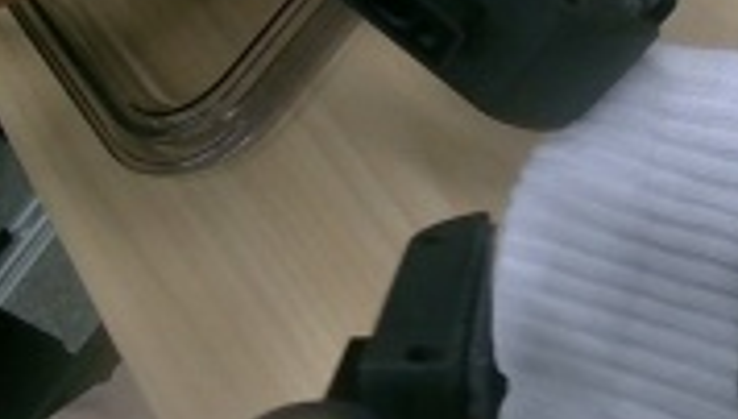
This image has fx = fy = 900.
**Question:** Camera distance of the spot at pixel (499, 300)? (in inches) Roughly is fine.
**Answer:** 5 in from the camera.

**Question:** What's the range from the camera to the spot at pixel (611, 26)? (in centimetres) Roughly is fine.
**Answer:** About 10 cm.

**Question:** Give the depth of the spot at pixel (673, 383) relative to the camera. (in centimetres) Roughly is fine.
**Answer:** It's about 11 cm away.

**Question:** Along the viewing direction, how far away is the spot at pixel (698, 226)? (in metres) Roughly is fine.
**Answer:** That's 0.11 m.

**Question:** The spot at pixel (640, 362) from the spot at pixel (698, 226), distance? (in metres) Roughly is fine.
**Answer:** Somewhere around 0.02 m.

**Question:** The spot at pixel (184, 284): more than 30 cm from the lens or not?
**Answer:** No.

